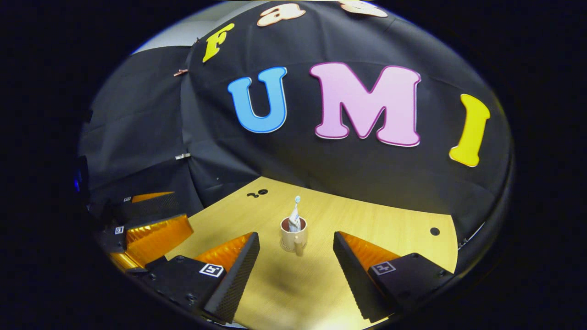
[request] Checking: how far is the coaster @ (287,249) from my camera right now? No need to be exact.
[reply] 40 cm.
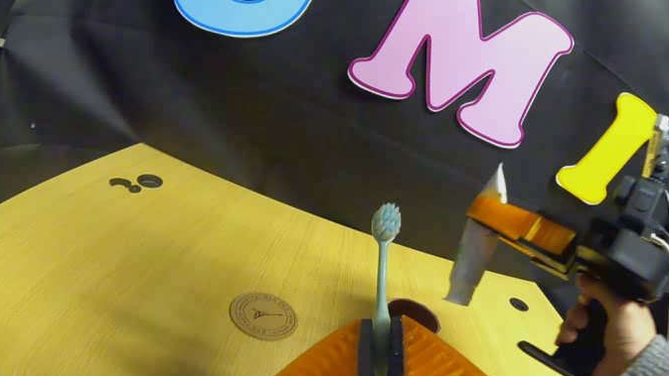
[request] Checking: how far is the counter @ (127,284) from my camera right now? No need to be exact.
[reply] 34 cm.
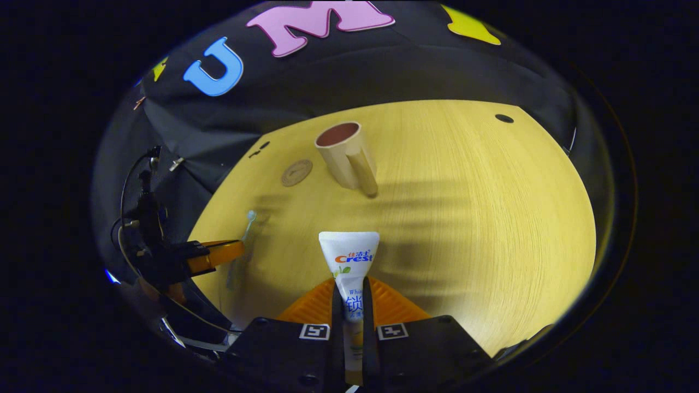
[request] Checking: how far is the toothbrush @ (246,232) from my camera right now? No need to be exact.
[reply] 34 cm.
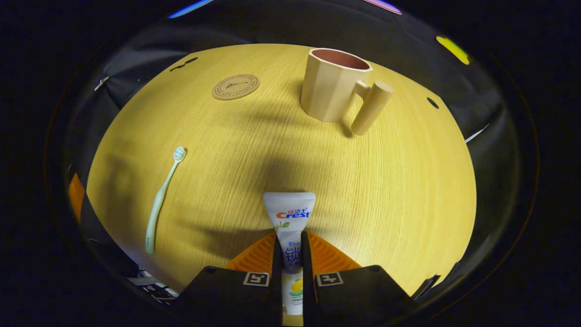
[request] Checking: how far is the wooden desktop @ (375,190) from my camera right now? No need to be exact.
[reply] 16 cm.
